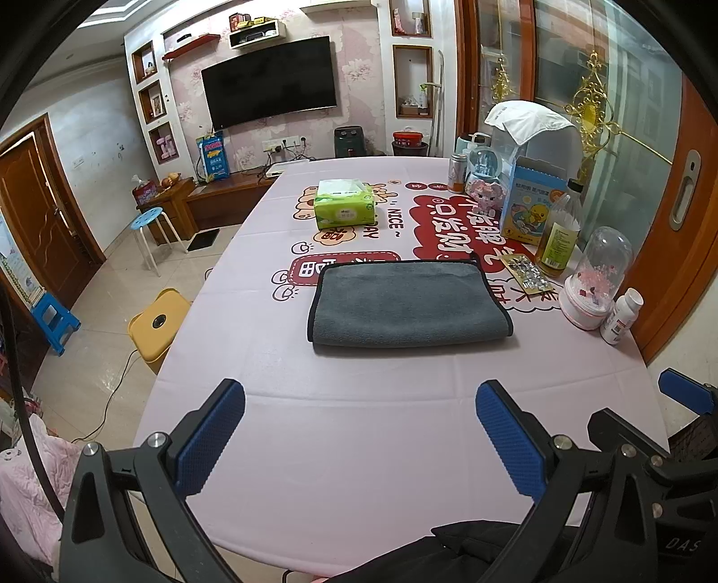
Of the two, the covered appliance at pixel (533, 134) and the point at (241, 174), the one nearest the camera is the covered appliance at pixel (533, 134).
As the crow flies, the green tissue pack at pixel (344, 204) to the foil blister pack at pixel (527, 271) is 408 millimetres.
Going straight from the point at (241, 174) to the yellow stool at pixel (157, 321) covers 1790 millimetres.
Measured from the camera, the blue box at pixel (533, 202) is 467 millimetres away.
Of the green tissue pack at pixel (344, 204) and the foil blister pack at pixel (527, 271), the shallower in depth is the foil blister pack.
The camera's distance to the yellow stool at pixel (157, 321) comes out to 871 millimetres.
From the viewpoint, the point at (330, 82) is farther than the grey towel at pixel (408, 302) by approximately 1161 millimetres.
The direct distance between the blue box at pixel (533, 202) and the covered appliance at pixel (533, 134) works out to 199 millimetres.
